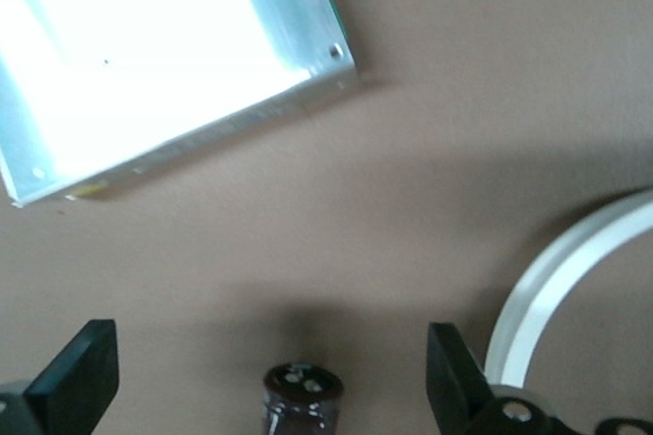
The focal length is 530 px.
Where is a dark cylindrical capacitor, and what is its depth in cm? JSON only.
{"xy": [302, 424], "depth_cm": 18.3}
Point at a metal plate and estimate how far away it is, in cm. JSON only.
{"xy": [138, 23], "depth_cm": 18.0}
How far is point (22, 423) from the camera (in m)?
0.100
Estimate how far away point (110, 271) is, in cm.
22.3
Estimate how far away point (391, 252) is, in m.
0.206
